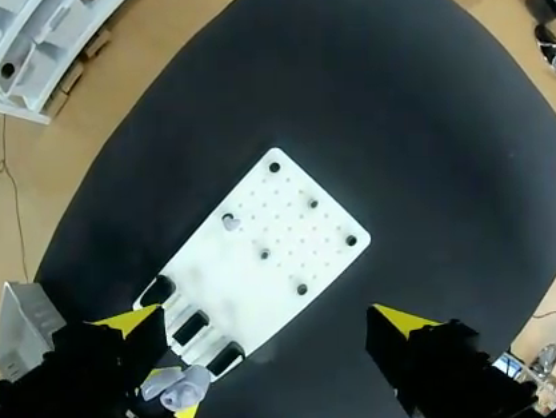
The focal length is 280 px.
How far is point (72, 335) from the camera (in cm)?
6.4
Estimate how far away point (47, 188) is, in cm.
121.9
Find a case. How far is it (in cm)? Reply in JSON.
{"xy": [178, 393], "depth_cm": 18.2}
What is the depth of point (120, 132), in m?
0.349
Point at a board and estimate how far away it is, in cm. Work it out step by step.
Location: (270, 241)
Edge pixels: (202, 223), (295, 316)
Size in pixels = √((295 - 202)² + (316 - 223)²) = 132 px
True size ≈ 15.8 cm
Depth = focal length × true size / size in pixels = 280 × 15.8 / 132 = 33.5 cm
